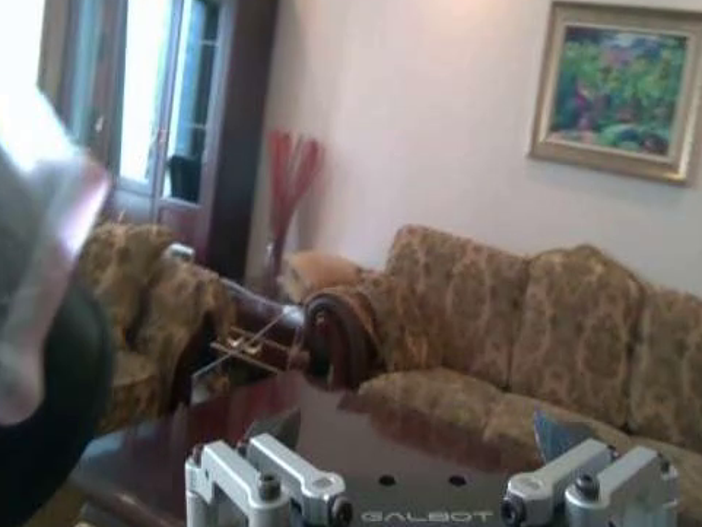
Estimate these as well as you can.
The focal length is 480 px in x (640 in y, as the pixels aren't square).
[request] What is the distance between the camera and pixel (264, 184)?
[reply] Roughly 330.9 centimetres.
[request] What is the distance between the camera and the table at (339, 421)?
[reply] Roughly 131.9 centimetres.
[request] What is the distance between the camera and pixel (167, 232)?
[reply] Roughly 181.9 centimetres.
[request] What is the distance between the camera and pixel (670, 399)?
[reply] Roughly 193.8 centimetres.
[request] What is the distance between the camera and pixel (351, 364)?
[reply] Roughly 201.6 centimetres.
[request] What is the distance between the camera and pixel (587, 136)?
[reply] Roughly 242.3 centimetres.
